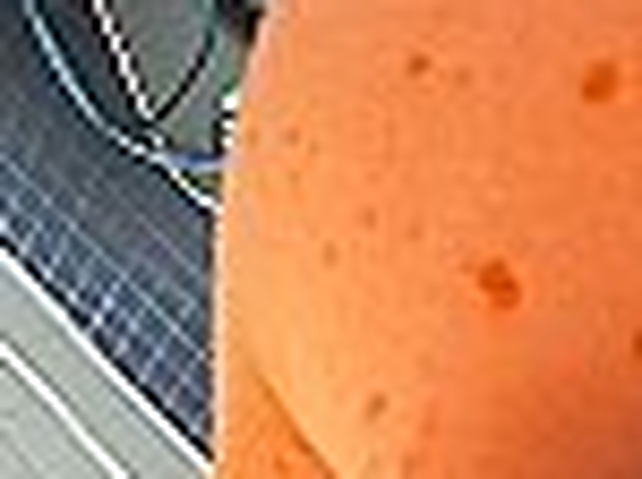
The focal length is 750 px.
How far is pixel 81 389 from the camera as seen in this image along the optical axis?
3.401 ft

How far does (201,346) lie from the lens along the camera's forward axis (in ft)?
3.194

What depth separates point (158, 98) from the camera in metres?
0.488

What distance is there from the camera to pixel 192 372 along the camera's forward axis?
0.996 meters

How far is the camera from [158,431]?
1.045 meters

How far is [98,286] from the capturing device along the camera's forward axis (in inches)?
40.52

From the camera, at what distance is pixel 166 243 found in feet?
3.084
